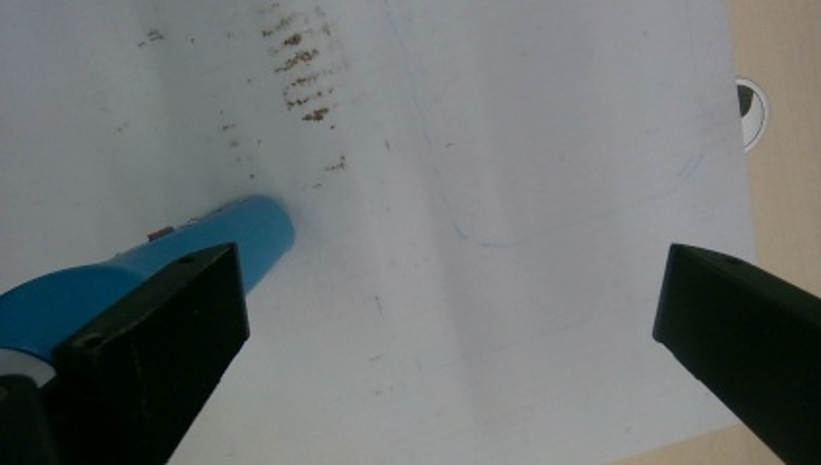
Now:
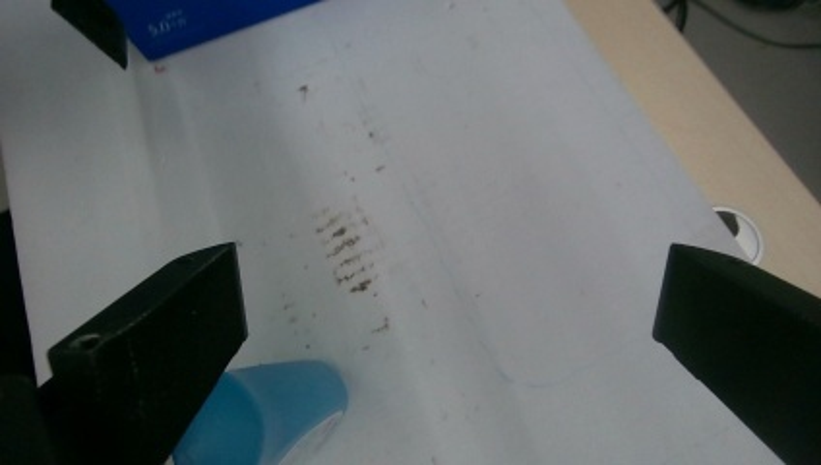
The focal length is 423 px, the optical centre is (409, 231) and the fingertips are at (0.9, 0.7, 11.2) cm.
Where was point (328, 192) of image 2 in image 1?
out of view
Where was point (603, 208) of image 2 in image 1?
[617, 62]
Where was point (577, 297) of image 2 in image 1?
[556, 162]
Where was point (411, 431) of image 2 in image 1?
[358, 270]
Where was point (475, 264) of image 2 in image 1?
[452, 107]
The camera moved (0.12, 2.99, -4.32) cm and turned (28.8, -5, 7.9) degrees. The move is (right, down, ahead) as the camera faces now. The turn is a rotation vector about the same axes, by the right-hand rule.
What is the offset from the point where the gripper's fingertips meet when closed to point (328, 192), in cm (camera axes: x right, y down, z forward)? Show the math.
In image 1: out of view, so can't triangulate
Estimated depth ≈ 33.3 cm
Right of the camera = (x - centre x) · depth / focal length = (328 - 409) · 33.3 / 423 = -6.4 cm
Down from the camera = (y - centre y) · depth / focal length = (192 - 231) · 33.3 / 423 = -3.1 cm
Offset = (right, down, depth) - fingertips = (-6.4, -3.1, 33.3) - (0.9, 0.7, 11.2) = (-7.3, -3.8, 22.1) cm
Between the fingers? no
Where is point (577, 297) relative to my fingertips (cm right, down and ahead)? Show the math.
In image 1: (556, 162)
Lens distortion: small
With the camera's turn undone = (556, 162) rotated by (-28.8, 5, -7.9) degrees = (609, 357)
Disparity in y = 357 - 297 = 60 px
Pixels from centre = 357 - 231 = 126 px
Depth = (focal length · move down - pixels from centre · move ahead) / disparity = (423 · 2.99 - 126 · (-4.32)) / 60 = (1264.77 - (-544.32)) / 60 = 1809.09 / 60 = 30.2 cm
Right of the camera = (x - centre x) · depth / focal length = (577 - 409) · 30.2 / 423 = 12.0 cm
Down from the camera = (y - centre y) · depth / focal length = (297 - 231) · 30.2 / 423 = 4.7 cm
Offset = (right, down, depth) - fingertips = (12.0, 4.7, 30.2) - (0.9, 0.7, 11.2) = (11.1, 4.0, 19.0) cm
Between the fingers? no
